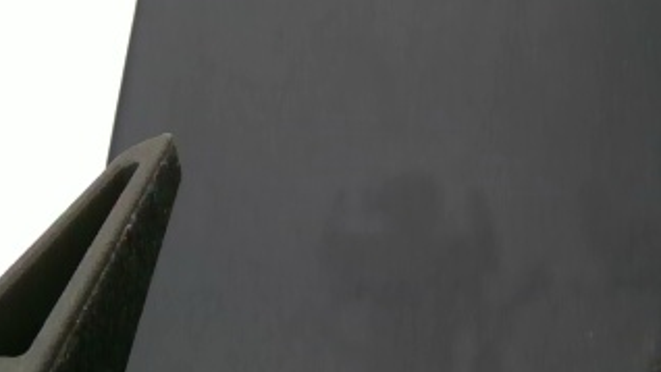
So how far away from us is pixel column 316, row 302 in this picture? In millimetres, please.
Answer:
515 mm
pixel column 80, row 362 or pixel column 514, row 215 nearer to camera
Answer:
pixel column 80, row 362
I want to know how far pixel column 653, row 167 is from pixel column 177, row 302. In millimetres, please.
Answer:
392 mm
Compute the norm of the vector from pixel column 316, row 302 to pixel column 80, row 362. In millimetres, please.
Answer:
437 mm
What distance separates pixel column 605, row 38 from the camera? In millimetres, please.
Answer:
583 mm
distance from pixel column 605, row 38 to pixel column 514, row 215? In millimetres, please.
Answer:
193 mm
